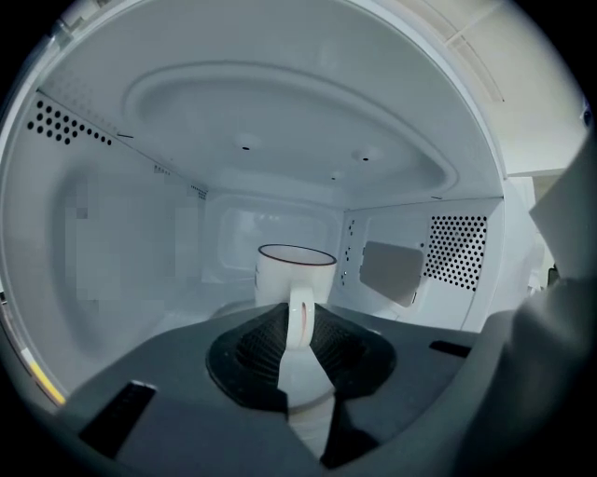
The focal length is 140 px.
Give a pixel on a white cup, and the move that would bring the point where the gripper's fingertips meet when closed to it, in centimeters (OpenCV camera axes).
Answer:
[295,271], offset (-1.0, -2.7, -0.7)

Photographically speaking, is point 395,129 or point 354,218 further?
point 354,218

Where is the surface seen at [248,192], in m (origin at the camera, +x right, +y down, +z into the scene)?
(-0.088, -0.079, 0.238)

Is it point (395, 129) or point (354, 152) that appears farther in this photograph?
point (354, 152)

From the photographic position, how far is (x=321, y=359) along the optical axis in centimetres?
7.9

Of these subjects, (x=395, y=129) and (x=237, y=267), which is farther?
(x=237, y=267)

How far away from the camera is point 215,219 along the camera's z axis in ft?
0.774

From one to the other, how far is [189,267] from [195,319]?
9.7 centimetres

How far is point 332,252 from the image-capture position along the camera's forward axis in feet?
0.997

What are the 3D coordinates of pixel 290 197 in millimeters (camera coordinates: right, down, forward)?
(-14, -72, 249)

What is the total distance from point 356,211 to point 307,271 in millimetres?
206

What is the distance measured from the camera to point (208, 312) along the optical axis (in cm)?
15.7

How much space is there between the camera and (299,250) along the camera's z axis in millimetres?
145

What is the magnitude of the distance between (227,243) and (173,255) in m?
0.097

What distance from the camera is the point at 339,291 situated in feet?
0.959

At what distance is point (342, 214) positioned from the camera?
0.984ft

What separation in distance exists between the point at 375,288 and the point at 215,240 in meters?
0.285

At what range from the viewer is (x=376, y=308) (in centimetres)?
18.5
